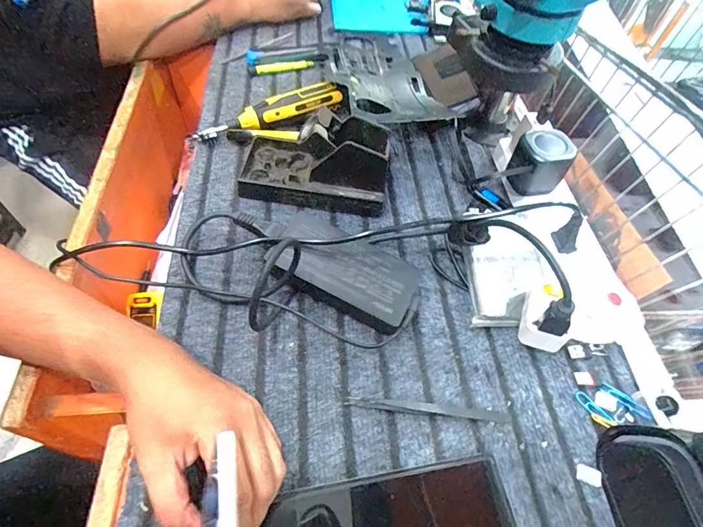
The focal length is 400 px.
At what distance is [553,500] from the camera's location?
303mm

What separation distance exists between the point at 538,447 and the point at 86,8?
710 millimetres

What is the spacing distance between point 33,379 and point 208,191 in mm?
237

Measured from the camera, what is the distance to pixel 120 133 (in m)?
0.49

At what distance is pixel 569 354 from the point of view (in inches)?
14.67

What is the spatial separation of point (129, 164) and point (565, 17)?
0.50 metres

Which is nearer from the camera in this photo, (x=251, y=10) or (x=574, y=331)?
(x=574, y=331)

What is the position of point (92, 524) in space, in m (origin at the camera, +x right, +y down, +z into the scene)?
(-0.177, 0.179, 0.274)

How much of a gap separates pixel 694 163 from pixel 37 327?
1.881 ft

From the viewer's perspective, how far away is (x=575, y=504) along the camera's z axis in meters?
0.30

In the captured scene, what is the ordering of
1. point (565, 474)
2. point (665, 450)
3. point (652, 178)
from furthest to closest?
1. point (652, 178)
2. point (565, 474)
3. point (665, 450)

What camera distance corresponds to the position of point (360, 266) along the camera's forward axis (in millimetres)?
379

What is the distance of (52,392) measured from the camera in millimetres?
336

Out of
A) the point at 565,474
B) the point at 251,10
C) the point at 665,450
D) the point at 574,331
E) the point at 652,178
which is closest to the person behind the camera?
the point at 665,450

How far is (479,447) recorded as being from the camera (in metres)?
0.32

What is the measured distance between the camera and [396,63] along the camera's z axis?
24.34 inches

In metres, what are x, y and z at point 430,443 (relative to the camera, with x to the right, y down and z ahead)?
(0.063, 0.144, 0.319)

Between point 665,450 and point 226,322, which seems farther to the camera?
point 226,322

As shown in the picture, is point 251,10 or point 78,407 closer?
point 78,407

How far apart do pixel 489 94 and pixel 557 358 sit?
34.6cm

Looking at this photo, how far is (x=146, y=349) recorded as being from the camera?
283 millimetres

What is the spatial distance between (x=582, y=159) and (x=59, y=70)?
2.646ft

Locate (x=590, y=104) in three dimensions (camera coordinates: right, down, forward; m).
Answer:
(0.310, -0.207, 0.520)
